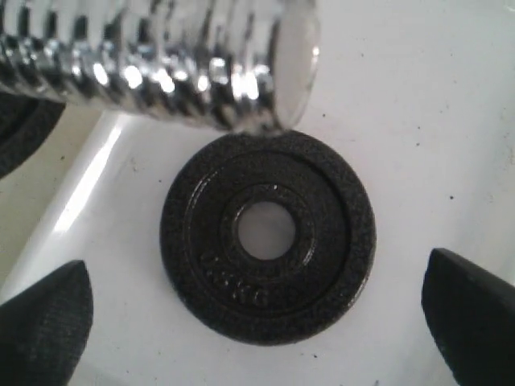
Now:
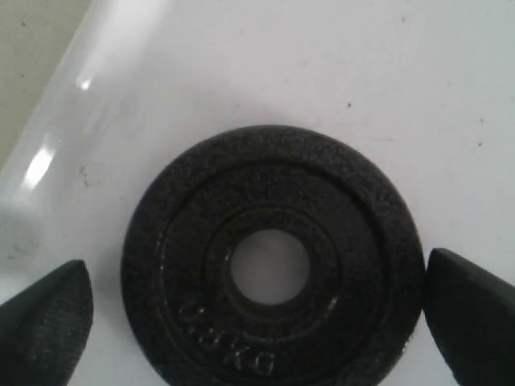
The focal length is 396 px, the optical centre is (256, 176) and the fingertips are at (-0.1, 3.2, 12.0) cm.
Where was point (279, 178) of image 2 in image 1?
[273, 163]
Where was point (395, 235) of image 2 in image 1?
[353, 203]
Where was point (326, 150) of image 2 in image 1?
[305, 143]
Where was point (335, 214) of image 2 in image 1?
[312, 189]
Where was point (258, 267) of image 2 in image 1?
[257, 231]
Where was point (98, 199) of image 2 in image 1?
[143, 181]
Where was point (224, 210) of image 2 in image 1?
[233, 186]
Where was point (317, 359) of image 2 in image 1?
[299, 295]
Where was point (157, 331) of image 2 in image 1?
[185, 271]
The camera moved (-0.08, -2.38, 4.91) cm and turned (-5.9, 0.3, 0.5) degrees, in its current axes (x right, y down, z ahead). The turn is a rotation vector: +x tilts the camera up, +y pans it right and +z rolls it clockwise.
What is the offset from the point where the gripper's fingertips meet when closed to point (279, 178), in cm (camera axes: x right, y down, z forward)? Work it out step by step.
Same point in image 1: (273, 163)
Lens distortion: small
With the camera's turn undone = (273, 163) rotated by (5.9, -0.3, -0.5) degrees = (271, 122)
Shift in y = 122 − 178 = -56 px
Pixels from centre = 122 − 176 = -54 px
Depth = (focal length × move down − pixels from centre × move ahead) / shift = (396 × (-2.38) − (-54) × 4.91) / (-56) = (-942.48 − (-265.14)) / (-56) = -677.34 / (-56) = 12.1 cm
Right of the camera = (x − centre x) × depth / focal length = (279 − 256) × 12.1 / 396 = 0.7 cm
Down from the camera = (y − centre y) × depth / focal length = (178 − 176) × 12.1 / 396 = 0.1 cm
From the fingertips = (right, down, depth) − fingertips = (0.7, 0.1, 12.1) − (-0.1, 3.2, 12.0) = (0.8, -3.1, 0.1) cm
Would closing now pinch that exact spot? no
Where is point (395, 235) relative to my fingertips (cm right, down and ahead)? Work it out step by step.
Same point in image 1: (353, 203)
Lens distortion: small
With the camera's turn undone = (353, 203) rotated by (5.9, -0.3, -0.5) degrees = (351, 161)
Shift in y = 161 − 235 = -74 px
Pixels from centre = 161 − 176 = -15 px
Depth = (focal length × move down − pixels from centre × move ahead) / shift = (396 × (-2.38) − (-15) × 4.91) / (-74) = (-942.48 − (-73.65)) / (-74) = -868.83 / (-74) = 11.7 cm
Right of the camera = (x − centre x) × depth / focal length = (395 − 256) × 11.7 / 396 = 4.1 cm
Down from the camera = (y − centre y) × depth / focal length = (235 − 176) × 11.7 / 396 = 1.7 cm
From the fingertips = (right, down, depth) − fingertips = (4.1, 1.7, 11.7) − (-0.1, 3.2, 12.0) = (4.2, -1.5, -0.3) cm
Would closing now pinch that exact spot? maybe
